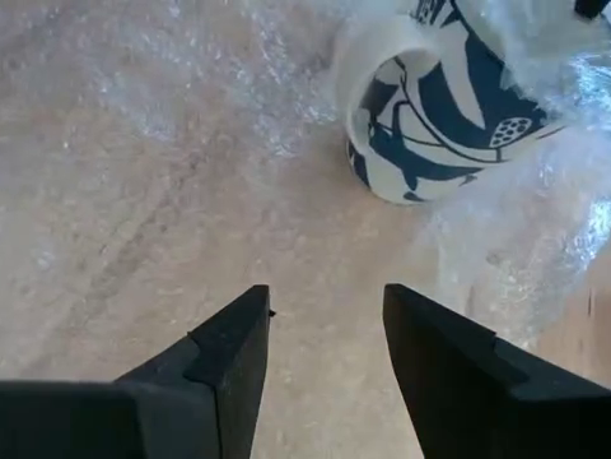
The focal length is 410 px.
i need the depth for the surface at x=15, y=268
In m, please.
Around 0.163 m.
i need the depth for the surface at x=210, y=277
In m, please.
Around 0.193 m.
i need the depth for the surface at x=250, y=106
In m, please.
Around 0.242 m.
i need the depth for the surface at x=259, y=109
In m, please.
Around 0.244 m.
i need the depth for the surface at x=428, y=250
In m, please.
Around 0.249 m.
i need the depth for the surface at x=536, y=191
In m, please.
Around 0.308 m.
